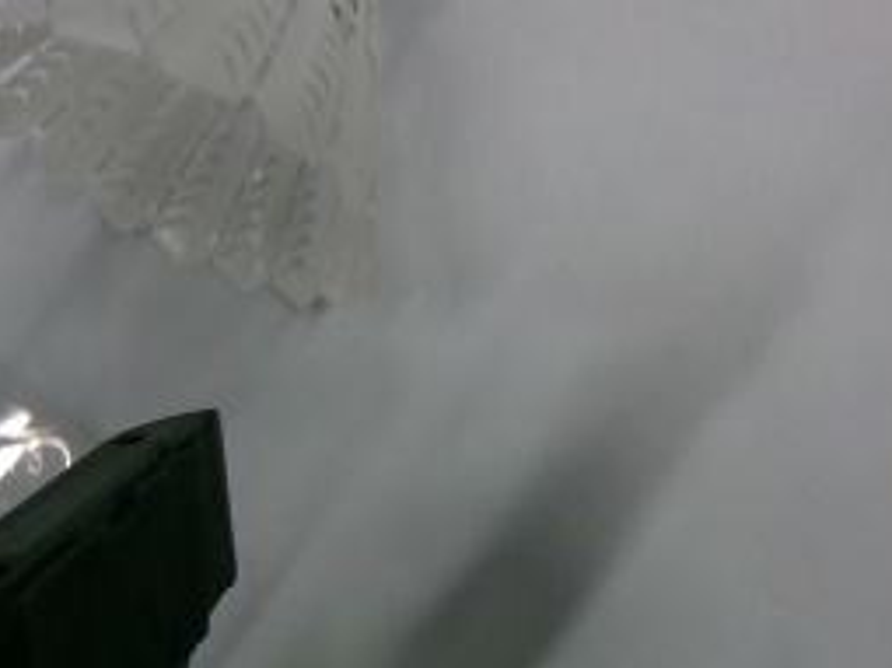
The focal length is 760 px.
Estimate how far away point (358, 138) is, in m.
0.145
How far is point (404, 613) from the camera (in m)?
0.150
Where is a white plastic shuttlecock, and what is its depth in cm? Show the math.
Position in the image: (190, 106)
Opposite edges: (36, 153), (376, 153)
Size in pixels = 376 - 36 = 340 px
Actual size ~ 6.2 cm
Distance = focal length * actual size / size in pixels = 760 * 6.2 / 340 = 13.9 cm
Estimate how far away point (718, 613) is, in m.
0.156
